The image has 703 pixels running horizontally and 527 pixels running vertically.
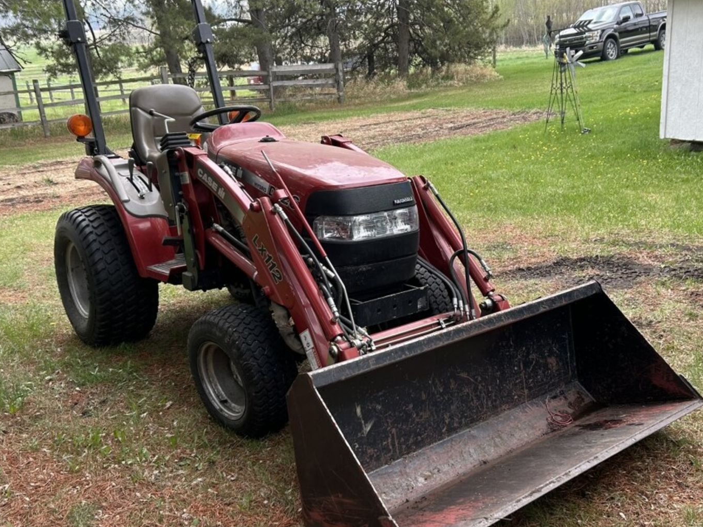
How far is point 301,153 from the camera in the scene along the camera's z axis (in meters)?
3.66

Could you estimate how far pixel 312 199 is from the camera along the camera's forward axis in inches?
131

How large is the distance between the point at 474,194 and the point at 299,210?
580 centimetres

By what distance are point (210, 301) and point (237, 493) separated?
8.59 ft

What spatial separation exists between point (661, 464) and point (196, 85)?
20708 millimetres

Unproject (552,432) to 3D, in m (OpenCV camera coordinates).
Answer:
(0.88, 0.74, 3.32)

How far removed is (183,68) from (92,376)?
22.1 m

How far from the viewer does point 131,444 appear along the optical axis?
373 cm

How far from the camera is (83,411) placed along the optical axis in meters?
4.11

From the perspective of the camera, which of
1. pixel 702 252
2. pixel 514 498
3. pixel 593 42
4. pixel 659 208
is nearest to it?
pixel 514 498

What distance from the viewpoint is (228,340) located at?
3.40 metres

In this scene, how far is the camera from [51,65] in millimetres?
19083

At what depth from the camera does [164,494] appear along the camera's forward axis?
3314 mm

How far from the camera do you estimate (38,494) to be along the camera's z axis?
11.2 ft

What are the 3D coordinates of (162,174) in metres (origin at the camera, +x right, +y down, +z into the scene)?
(-0.96, -0.45, 4.01)

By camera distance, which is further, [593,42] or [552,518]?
[593,42]

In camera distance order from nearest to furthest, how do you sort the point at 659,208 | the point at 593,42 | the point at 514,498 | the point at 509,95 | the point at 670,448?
the point at 514,498 → the point at 670,448 → the point at 659,208 → the point at 509,95 → the point at 593,42

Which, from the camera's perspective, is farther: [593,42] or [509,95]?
[593,42]

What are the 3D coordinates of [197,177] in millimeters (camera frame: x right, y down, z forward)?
(-743, -415, 3806)

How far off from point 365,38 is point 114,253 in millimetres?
21489

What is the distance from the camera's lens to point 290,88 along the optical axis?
79.8 feet

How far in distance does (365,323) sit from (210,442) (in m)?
1.00

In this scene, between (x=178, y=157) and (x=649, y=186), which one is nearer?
(x=178, y=157)
